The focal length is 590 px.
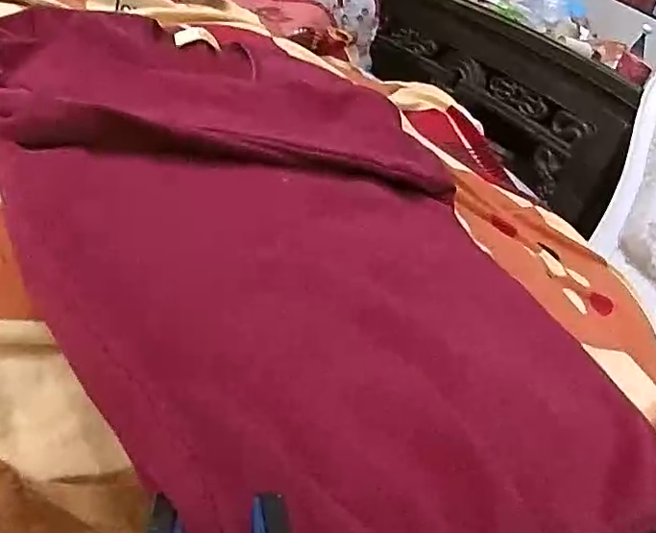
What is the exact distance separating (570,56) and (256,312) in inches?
48.37

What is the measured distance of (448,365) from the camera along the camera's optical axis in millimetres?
269

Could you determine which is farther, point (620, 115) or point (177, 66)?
point (620, 115)

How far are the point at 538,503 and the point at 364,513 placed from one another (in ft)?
0.270

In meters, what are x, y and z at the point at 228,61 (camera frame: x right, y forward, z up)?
(-0.084, 0.514, 0.189)

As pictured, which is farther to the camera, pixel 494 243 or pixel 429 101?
pixel 429 101

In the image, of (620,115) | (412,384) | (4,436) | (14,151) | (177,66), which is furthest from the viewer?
(620,115)

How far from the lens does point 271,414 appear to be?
0.651ft

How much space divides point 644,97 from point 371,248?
2.698 ft

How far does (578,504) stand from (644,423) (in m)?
0.109

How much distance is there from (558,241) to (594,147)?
0.638 meters

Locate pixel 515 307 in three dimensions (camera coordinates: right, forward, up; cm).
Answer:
(12.2, 36.9, -2.3)

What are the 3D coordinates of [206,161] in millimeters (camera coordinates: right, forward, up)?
(-76, 371, 68)

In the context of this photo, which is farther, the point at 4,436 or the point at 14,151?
the point at 14,151

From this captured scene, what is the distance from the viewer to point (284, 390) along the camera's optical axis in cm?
21.1

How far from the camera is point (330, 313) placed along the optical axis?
27.0cm

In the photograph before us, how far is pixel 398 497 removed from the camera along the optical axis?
191 mm

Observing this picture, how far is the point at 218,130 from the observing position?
39.0 centimetres

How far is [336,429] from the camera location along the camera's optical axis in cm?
20.6

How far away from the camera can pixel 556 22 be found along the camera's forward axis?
1566 millimetres

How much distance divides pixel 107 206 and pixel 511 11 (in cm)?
138.6

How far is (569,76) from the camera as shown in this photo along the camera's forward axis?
121.1 cm

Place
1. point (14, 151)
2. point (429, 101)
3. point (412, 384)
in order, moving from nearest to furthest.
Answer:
point (412, 384) < point (14, 151) < point (429, 101)
